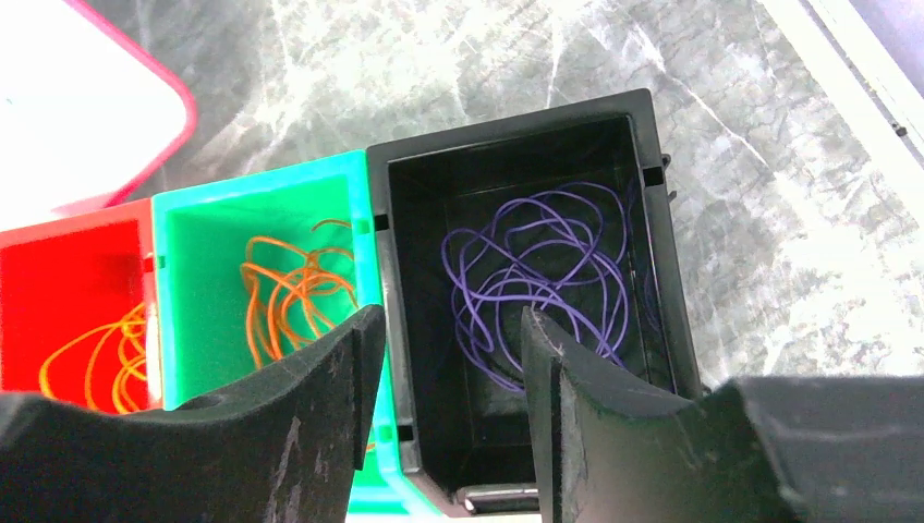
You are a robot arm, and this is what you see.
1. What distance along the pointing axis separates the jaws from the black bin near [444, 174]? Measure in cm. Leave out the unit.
9.8
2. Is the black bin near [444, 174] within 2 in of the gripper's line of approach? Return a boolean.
true
